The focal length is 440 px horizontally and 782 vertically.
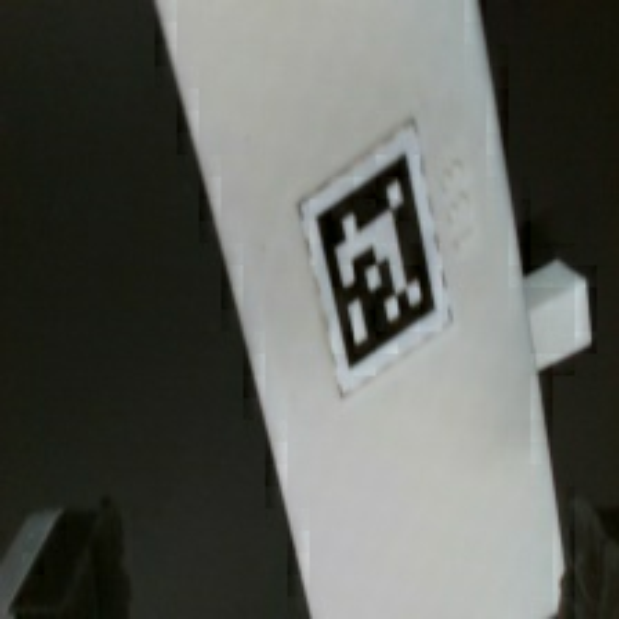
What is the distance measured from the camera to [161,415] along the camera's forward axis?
0.276m

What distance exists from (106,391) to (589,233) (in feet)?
0.980

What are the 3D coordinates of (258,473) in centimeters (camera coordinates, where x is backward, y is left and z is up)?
(-28.2, 3.6, -6.2)

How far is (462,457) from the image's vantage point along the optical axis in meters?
0.097

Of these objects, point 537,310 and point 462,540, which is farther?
point 537,310

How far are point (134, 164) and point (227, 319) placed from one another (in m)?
0.073

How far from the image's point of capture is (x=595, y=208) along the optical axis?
0.259 m

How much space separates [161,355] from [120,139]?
75mm

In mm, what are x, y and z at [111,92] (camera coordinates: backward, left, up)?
(-247, 114, 67)

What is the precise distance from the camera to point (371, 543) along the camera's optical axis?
0.326 feet

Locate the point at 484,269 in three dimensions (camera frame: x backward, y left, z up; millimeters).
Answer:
(-92, -36, 4)

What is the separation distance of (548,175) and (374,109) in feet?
0.694

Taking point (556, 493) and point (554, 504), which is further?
point (556, 493)

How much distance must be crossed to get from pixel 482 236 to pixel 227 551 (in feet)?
0.789

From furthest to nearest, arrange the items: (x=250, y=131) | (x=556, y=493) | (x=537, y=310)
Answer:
(x=556, y=493) → (x=537, y=310) → (x=250, y=131)

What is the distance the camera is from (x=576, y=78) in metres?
0.248

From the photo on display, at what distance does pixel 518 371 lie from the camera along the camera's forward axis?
3.76 inches

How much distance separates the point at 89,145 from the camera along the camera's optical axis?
251 millimetres

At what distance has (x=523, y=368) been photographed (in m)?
0.095

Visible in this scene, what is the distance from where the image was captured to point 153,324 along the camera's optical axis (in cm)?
26.7

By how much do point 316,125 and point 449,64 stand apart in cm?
2.7

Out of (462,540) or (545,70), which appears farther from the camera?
(545,70)

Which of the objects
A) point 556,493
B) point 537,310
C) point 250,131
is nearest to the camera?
point 250,131
